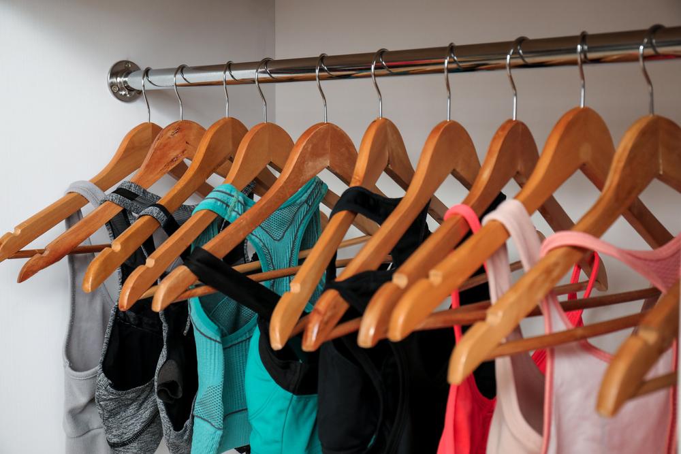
Please, the length of the hanger hook at (643, 62)?
Answer: ~2.8 inches
how long is the thing, the wooden hanger shoulder at (543, 181)
Answer: ~9.6 inches
